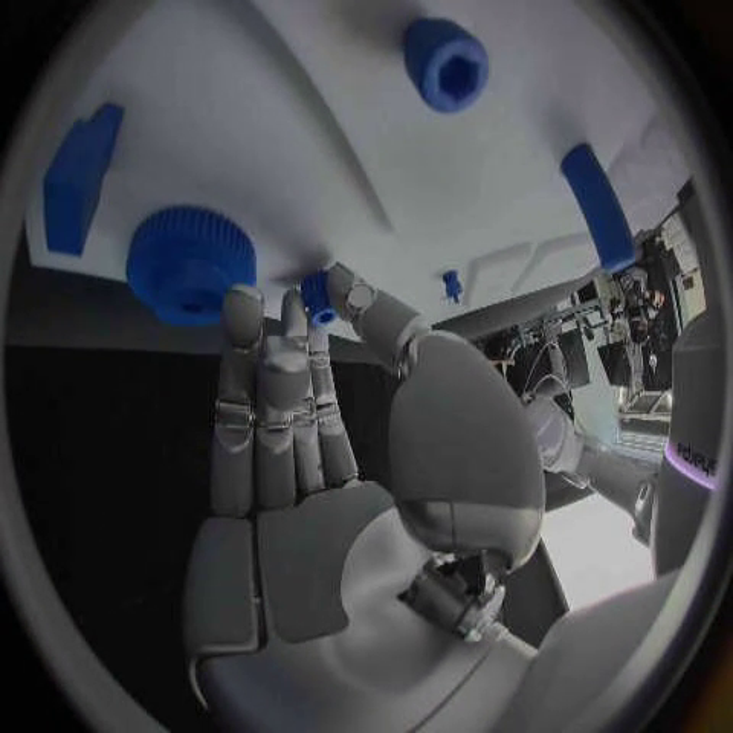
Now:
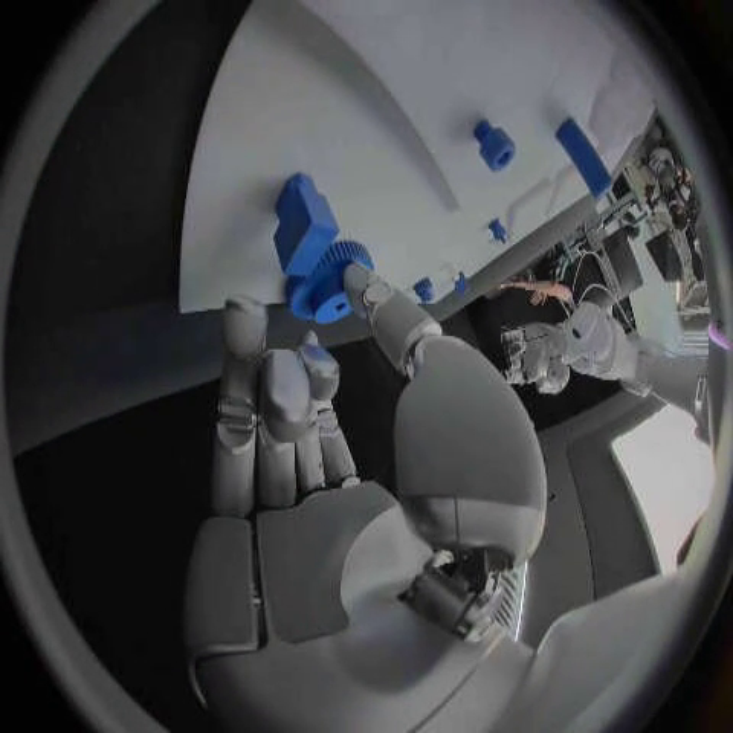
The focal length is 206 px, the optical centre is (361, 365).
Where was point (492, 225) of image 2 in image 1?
[447, 276]
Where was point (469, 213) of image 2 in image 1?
[412, 246]
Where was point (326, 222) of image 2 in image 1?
moved
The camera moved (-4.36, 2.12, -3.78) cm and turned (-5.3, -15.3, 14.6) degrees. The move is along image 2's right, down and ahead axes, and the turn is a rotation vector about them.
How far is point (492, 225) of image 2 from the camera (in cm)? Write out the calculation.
In image 1: (447, 276)
Lens distortion: too large to triangulate
Estimated depth ~ 16.7 cm
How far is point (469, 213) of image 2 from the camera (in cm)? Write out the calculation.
In image 1: (412, 246)
Lens distortion: too large to triangulate
Estimated depth ~ 13.9 cm
